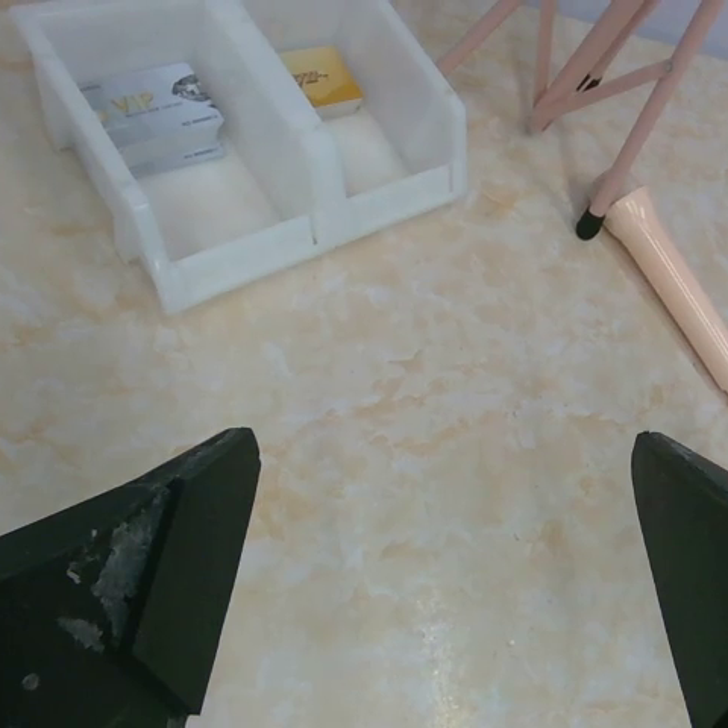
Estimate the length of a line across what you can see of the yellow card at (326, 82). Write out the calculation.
Physical size ~ 5.0 cm
Opposite edges: (305, 48), (339, 102)
Apparent size = sqrt((339 - 305)**2 + (102 - 48)**2) = 64 px
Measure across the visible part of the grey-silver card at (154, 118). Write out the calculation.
Physical size ~ 6.8 cm
Opposite edges: (143, 69), (167, 170)
Apparent size = sqrt((167 - 143)**2 + (170 - 69)**2) = 104 px
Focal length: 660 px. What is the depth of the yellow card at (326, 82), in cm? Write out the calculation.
Distance from the camera = focal length * physical size / apparent size = 660 * 5.0 / 64 = 51.6 cm
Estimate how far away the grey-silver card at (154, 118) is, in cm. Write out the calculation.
Distance from the camera = focal length * physical size / apparent size = 660 * 6.8 / 104 = 43.2 cm
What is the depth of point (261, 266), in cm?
40.8
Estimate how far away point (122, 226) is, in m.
0.378
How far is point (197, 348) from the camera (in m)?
0.405
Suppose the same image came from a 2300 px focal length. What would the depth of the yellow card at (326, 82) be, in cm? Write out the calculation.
Distance from the camera = focal length * physical size / apparent size = 2300 * 5.0 / 64 = 179.7 cm
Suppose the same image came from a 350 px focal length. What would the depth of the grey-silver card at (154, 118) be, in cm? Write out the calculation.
Distance from the camera = focal length * physical size / apparent size = 350 * 6.8 / 104 = 22.9 cm
